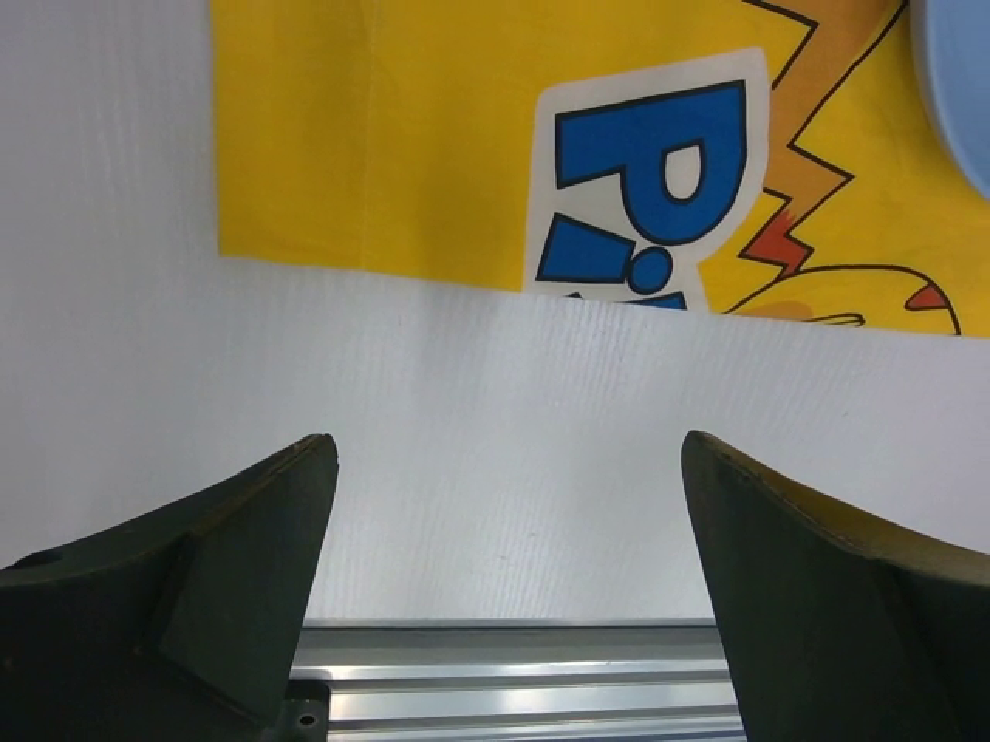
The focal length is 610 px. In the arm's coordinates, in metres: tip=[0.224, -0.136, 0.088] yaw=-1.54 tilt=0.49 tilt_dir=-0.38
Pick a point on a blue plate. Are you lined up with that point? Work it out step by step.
Blue plate: at (950, 30)
Going straight down, the gripper lands at: (465, 338)
Offset right in the picture ≈ 0.156 m
Offset up in the picture ≈ 0.096 m
Picture right, in the arm's axes = (cos(yaw), sin(yaw)) = (cos(-1.54), sin(-1.54)) = (0.031, -1.000)
Picture up, in the arm's axes = (-sin(yaw), cos(yaw)) = (1.000, 0.031)
Move = offset right × picture right + offset up × picture up = 0.156 × (0.031, -1.000) + 0.096 × (1.000, 0.031) = (0.101, -0.153) m
Target = tip + move = (0.224, -0.136) + (0.101, -0.153) = (0.325, -0.289) m
Length of the move = √(0.101² + (-0.153)²) = 0.183 m
Lined up (within 0.02 m)? 0.183 ≥ 0.02, so no
